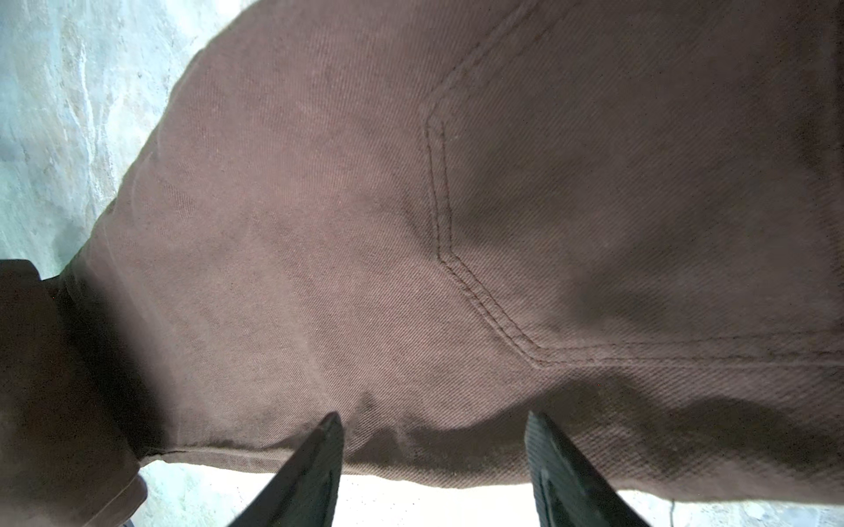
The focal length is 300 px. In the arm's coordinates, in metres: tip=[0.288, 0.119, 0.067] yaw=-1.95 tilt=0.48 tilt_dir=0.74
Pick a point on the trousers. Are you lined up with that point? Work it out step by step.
Trousers: at (319, 228)
Spot straight below the gripper: (474, 344)
Error right in the image ≈ -0.087 m
Error up in the image ≈ 0.047 m
Image right, in the arm's axes = (cos(yaw), sin(yaw)) = (cos(-1.95), sin(-1.95)) = (-0.370, -0.929)
Image up, in the arm's axes = (-sin(yaw), cos(yaw)) = (0.929, -0.370)
Move = error right × image right + error up × image up = -0.087 × (-0.370, -0.929) + 0.047 × (0.929, -0.370) = (0.076, 0.063) m
Target = tip + move = (0.288, 0.119) + (0.076, 0.063) = (0.364, 0.182) m
Distance to move = √(0.076² + 0.063²) = 0.099 m
Lined up (within 0.02 m)? 0.099 ≥ 0.02, so no
